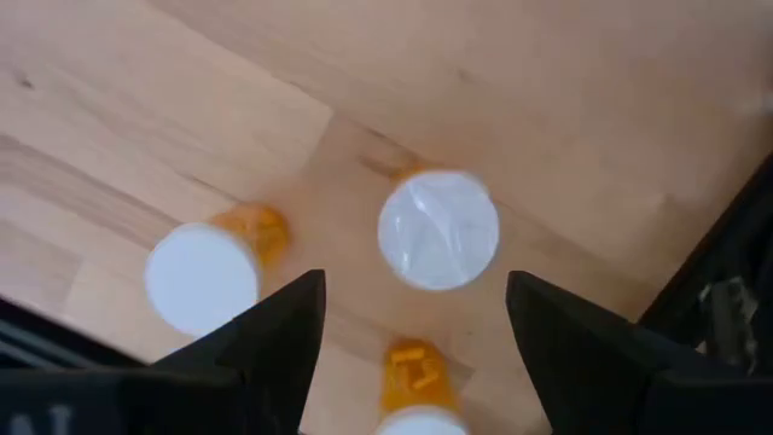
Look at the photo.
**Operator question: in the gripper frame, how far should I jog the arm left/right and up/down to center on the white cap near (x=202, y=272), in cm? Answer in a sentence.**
It's 9 cm left and 2 cm down.

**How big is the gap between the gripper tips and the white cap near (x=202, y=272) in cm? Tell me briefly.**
About 10 cm straight-line.

